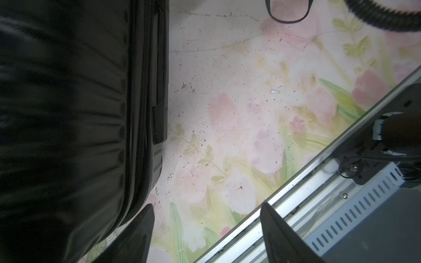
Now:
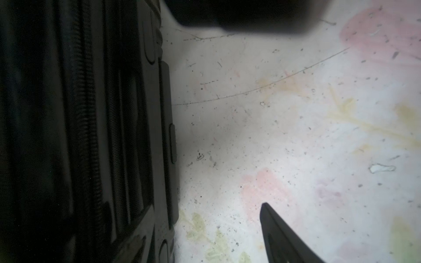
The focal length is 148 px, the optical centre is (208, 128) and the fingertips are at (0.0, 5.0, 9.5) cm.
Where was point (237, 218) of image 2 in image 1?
[205, 123]
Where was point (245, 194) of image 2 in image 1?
[211, 108]
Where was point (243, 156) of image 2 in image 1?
[211, 85]
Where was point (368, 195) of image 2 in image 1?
[270, 105]
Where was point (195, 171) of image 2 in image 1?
[180, 95]
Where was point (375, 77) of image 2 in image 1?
[273, 48]
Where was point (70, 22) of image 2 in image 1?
out of view
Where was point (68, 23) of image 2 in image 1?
out of view
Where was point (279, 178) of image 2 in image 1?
[230, 98]
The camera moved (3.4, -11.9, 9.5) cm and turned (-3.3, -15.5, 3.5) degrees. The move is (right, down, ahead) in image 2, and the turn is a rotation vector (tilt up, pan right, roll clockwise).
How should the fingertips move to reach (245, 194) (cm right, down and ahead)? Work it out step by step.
Same point in image 1: (211, 108)
Lens distortion: small
Without the rotation = (211, 108) rotated by (3.3, 15.5, -3.5) degrees = (251, 97)
Parallax in y = 97 - 194 = -97 px
Pixels from centre = 97 - 128 = -31 px
Depth = (focal length * move down - pixels from centre * move ahead) / parallax = (148 * (-11.9) - (-31) * 9.5) / (-97) = (-1761.2 - (-294.5)) / (-97) = -1466.7 / (-97) = 15.1 cm
Right of the camera ≈ 3.9 cm
Down from the camera ≈ 6.4 cm
From the fingertips = (right, down, depth) - fingertips = (3.9, 6.4, 15.1) - (0.0, 5.0, 9.5) = (3.9, 1.4, 5.6) cm
Between the fingers? no
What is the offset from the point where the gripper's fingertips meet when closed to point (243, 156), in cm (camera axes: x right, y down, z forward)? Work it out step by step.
Same point in image 1: (211, 85)
Lens distortion: small, but non-square pixels can throw off triangulation
Estimated depth ≈ 15.9 cm
Right of the camera ≈ 3.8 cm
Down from the camera ≈ 2.8 cm
From the fingertips = (right, down, depth) - fingertips = (3.8, 2.8, 15.9) - (0.0, 5.0, 9.5) = (3.8, -2.2, 6.4) cm
Between the fingers? no
